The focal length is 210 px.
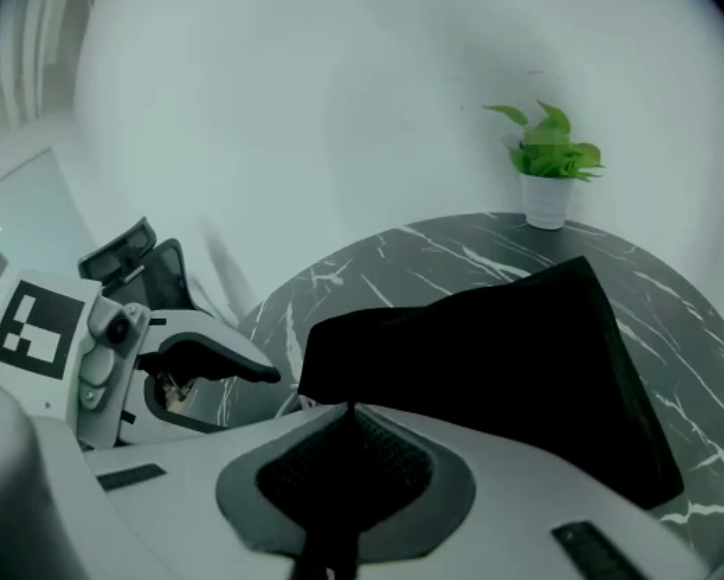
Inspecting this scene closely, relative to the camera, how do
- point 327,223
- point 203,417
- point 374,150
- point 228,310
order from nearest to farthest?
point 203,417 < point 374,150 < point 327,223 < point 228,310

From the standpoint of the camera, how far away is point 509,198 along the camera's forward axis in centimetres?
39.5

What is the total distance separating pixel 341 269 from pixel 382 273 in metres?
0.097

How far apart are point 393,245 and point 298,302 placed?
224mm

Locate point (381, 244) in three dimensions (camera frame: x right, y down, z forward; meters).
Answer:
(0.042, -0.100, 0.453)

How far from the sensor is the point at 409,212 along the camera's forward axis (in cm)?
50.2

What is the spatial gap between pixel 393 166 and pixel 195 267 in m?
1.201

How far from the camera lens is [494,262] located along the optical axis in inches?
11.42

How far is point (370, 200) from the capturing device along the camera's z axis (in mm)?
517

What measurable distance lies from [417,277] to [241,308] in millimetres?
1116

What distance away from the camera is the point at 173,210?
2.590 ft

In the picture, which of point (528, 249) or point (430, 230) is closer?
point (528, 249)

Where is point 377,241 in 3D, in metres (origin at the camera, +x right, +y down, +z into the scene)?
(0.035, -0.111, 0.472)

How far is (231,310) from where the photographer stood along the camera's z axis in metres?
1.169

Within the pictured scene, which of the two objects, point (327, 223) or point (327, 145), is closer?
point (327, 145)

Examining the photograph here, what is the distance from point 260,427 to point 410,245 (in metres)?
0.392

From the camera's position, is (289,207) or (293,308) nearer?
(293,308)

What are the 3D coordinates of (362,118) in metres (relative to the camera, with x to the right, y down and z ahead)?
(0.003, -0.376, 0.395)

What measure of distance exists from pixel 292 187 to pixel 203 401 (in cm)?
55.8

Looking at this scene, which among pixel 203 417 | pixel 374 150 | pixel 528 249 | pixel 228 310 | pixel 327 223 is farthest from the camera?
pixel 228 310

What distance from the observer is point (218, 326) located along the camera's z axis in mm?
146

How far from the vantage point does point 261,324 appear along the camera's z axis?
13.28 inches

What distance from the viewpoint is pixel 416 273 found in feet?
1.064
